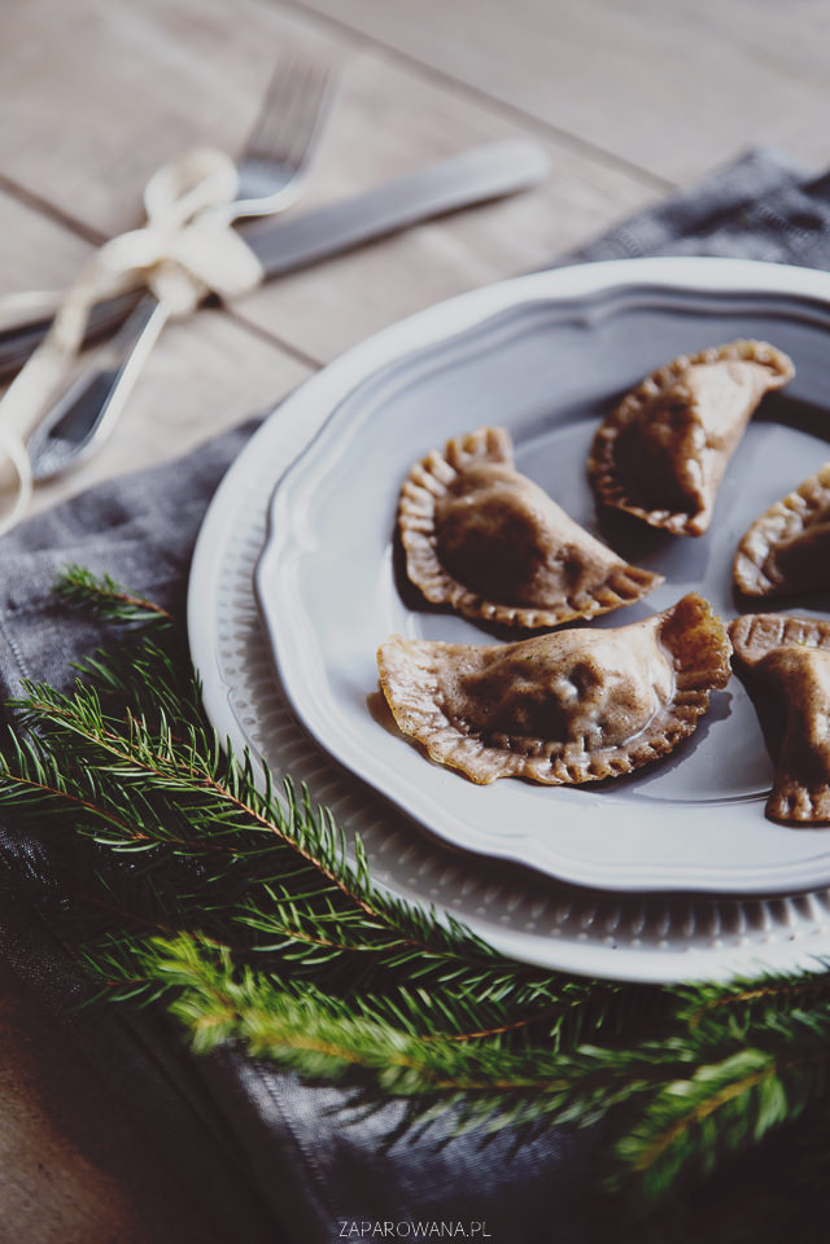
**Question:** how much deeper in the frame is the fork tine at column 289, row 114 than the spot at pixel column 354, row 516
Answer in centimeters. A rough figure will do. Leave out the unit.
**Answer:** 13

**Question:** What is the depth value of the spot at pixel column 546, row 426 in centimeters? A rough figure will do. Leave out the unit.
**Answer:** 44

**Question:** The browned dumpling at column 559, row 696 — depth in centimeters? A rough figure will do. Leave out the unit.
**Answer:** 38

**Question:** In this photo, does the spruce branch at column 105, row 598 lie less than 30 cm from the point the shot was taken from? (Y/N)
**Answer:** N

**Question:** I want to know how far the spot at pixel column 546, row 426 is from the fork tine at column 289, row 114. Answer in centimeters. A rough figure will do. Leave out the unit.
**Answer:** 17

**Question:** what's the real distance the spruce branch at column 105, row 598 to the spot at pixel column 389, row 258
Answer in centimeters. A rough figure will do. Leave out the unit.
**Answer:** 16

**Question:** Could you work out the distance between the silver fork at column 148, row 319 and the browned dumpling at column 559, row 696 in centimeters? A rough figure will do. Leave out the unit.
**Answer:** 19

